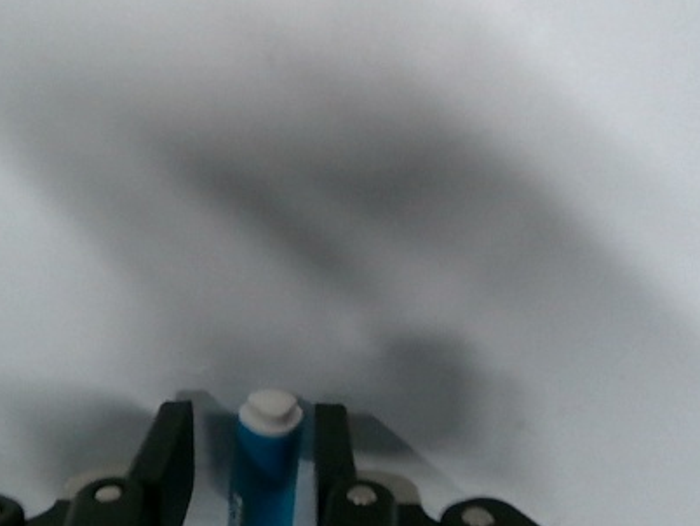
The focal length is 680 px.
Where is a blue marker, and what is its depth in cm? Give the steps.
Location: (269, 432)
Edges: (230, 501), (293, 507)
Size in the image = sqrt((293 - 230)**2 + (507 - 501)**2) = 63 px
Physical size ~ 1.5 cm
Depth = focal length * physical size / size in the image = 680 * 1.5 / 63 = 16.2 cm
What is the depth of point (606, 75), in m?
0.144
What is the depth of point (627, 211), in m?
0.150
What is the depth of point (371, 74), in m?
0.148
